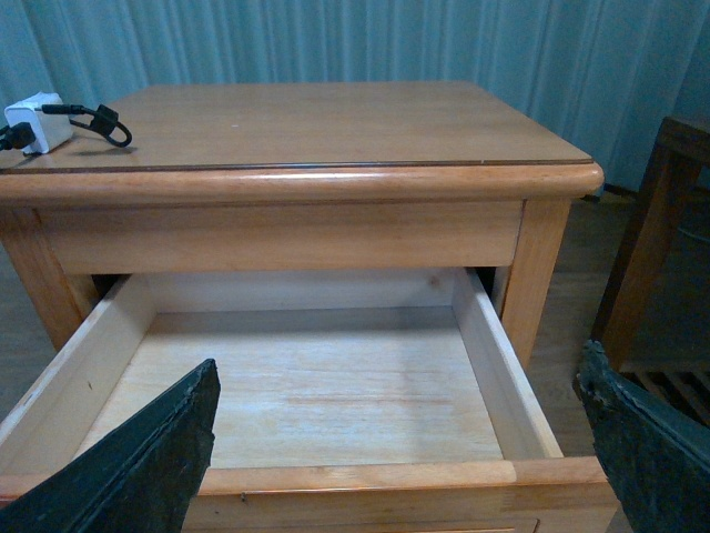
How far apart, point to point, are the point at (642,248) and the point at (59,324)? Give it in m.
0.718 m.
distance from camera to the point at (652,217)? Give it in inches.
23.6 in.
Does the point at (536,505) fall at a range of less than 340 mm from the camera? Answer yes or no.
Yes.
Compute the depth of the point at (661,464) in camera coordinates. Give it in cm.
7.6 cm.
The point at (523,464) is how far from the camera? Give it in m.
0.218 m.
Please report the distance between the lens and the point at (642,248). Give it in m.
0.625 m.
